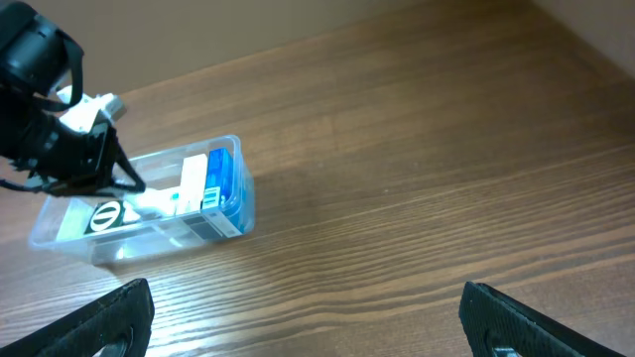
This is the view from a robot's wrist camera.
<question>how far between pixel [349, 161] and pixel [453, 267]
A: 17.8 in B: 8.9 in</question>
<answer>B</answer>
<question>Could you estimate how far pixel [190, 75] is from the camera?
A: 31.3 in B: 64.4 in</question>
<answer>A</answer>
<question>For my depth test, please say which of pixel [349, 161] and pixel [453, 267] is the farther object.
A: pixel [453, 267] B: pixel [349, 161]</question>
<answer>B</answer>
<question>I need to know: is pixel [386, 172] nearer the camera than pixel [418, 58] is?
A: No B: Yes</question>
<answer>B</answer>
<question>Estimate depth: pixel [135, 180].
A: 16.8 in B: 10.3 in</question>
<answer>A</answer>
